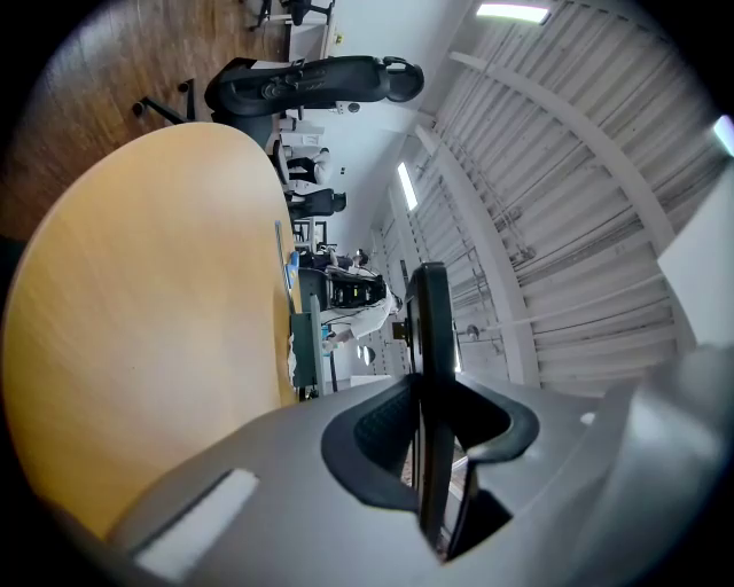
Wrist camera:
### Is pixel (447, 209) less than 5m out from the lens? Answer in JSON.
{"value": true}

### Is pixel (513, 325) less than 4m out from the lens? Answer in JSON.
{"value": true}

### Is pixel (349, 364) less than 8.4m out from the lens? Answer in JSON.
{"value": true}

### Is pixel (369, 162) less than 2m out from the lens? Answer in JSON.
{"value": false}

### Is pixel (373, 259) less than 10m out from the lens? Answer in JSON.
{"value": true}

